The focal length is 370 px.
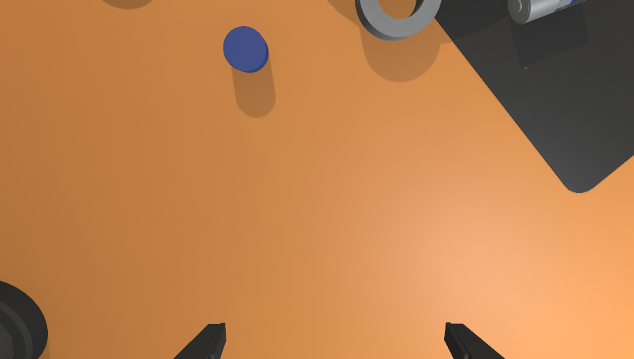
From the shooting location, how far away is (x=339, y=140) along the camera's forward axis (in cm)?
27.9

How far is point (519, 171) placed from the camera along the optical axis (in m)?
0.292

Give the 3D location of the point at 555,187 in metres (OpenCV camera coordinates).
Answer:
(0.193, 0.006, 0.296)

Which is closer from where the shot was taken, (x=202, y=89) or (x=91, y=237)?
(x=202, y=89)

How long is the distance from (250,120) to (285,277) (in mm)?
131

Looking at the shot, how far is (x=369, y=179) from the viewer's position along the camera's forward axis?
0.942 ft

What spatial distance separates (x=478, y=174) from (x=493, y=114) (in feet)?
0.155

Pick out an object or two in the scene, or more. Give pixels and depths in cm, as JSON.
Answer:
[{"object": "cylinder", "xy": [245, 49], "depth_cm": 23.9}]

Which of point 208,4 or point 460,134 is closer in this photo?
point 208,4

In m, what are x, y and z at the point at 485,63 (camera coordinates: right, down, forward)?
(0.124, -0.086, 0.269)

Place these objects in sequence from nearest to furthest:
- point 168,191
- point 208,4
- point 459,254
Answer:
1. point 208,4
2. point 168,191
3. point 459,254

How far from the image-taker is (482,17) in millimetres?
262

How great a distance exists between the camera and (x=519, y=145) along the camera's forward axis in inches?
11.29

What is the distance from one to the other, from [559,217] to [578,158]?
0.050 meters

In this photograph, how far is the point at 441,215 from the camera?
0.297 m

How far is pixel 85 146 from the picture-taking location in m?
0.270

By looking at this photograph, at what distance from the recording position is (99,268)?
0.293 metres

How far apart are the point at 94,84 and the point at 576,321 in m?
0.442
